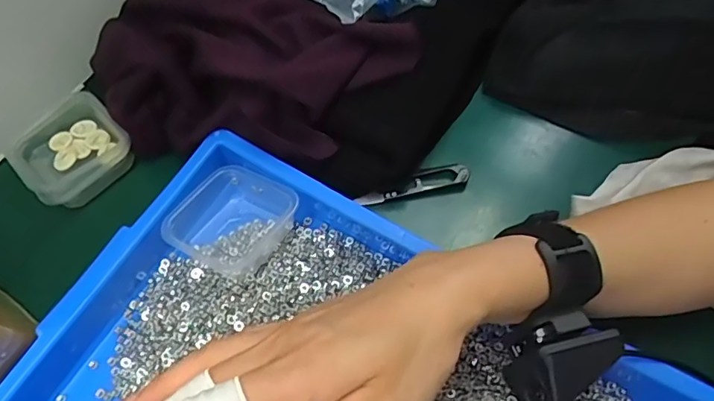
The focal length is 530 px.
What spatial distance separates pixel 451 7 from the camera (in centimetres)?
52.7

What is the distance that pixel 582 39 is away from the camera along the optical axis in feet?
1.395

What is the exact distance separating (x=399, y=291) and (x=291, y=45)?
23.3 cm

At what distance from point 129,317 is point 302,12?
0.868 feet

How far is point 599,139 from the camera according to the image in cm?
44.6

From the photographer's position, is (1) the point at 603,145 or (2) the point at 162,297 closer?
(2) the point at 162,297

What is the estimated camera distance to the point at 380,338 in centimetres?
21.5

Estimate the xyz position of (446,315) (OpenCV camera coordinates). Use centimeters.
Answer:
(3.9, 5.1, 23.3)

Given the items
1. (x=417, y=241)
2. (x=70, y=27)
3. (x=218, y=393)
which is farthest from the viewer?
(x=70, y=27)

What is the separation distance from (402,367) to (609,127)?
12.77 inches

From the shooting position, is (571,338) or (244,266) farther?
(244,266)

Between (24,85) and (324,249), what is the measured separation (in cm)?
59.6

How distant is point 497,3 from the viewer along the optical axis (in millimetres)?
523

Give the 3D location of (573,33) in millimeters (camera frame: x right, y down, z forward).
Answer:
(174, -134, 424)

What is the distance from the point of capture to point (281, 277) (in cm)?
38.1

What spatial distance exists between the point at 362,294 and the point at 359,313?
0.019 meters

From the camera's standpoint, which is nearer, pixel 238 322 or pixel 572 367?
pixel 572 367

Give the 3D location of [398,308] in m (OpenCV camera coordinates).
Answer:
(0.018, 0.047, 0.228)

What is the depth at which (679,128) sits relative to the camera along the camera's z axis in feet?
1.406

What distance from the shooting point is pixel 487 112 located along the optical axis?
1.509 feet

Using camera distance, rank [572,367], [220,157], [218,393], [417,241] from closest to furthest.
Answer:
[218,393] < [572,367] < [417,241] < [220,157]

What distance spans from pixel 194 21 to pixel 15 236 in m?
0.223

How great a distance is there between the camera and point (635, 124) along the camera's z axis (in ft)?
1.416
